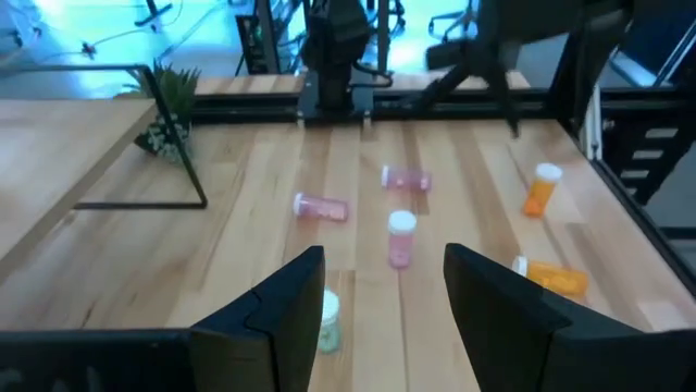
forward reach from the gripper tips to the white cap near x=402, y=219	8.2 inches.
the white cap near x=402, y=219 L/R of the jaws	Right.
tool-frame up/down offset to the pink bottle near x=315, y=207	3.7 inches down.
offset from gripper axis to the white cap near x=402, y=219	1.5 inches right and 3.0 inches down.
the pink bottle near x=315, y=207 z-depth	16.3 inches.
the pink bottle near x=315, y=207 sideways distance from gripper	2.1 inches left.
